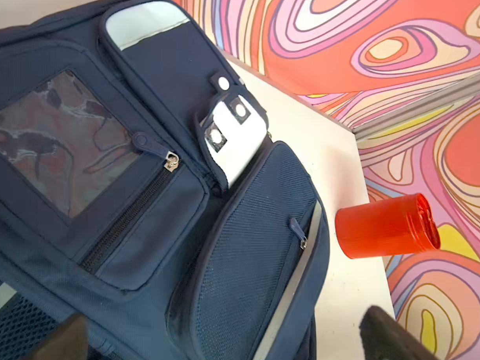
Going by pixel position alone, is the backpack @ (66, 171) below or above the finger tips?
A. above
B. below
A
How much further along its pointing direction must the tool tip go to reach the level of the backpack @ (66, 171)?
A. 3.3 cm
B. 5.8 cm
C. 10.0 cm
C
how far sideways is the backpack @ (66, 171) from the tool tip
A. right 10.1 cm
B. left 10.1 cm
B
